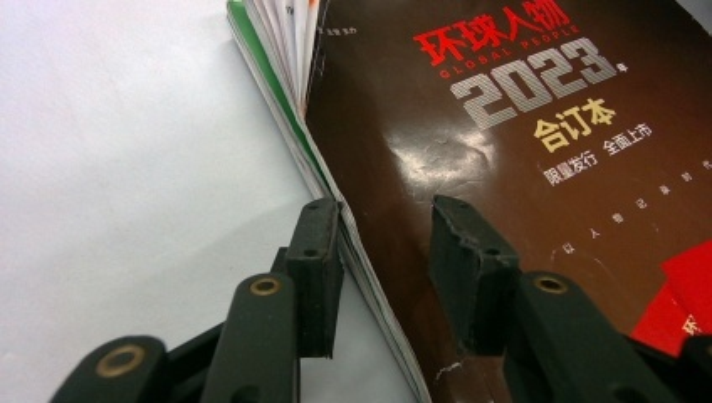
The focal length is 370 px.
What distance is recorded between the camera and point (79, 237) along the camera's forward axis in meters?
0.11

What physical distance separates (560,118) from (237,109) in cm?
13.2

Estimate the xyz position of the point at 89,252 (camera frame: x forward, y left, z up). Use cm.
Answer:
(10.6, 7.8, -1.5)

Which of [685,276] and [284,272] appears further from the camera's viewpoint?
[685,276]

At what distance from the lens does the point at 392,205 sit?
106 millimetres

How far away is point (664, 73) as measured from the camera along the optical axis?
0.591 feet

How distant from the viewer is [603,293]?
11.8 cm

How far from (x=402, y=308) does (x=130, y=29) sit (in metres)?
0.14

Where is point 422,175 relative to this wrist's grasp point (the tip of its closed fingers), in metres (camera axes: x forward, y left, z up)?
(0.001, -0.011, 0.016)

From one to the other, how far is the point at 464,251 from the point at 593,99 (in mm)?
137

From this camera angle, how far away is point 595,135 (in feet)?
0.51

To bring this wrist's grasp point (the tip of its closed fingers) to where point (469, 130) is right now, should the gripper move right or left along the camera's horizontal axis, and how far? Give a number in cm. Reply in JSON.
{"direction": "right", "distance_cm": 3.1}

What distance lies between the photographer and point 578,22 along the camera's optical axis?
0.18 meters

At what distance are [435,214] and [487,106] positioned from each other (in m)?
0.07

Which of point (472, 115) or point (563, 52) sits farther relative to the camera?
point (563, 52)

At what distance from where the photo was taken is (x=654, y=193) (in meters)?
0.15

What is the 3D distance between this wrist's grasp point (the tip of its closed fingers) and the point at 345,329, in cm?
3.6

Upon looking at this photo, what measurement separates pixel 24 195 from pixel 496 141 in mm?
155

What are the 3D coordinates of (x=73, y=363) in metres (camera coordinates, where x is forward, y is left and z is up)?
(0.098, 0.077, -0.044)

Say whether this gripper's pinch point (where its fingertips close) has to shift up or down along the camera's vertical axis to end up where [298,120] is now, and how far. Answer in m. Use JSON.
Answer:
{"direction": "up", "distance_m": 0.030}

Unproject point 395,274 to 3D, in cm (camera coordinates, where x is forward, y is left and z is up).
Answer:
(9.9, -1.1, -2.0)

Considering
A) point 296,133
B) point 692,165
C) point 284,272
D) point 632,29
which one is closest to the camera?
point 284,272

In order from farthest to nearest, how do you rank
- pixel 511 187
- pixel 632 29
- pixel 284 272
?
pixel 632 29 > pixel 511 187 > pixel 284 272

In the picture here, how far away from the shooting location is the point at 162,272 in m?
0.11

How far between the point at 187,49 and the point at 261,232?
80mm

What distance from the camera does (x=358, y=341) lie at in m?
0.12
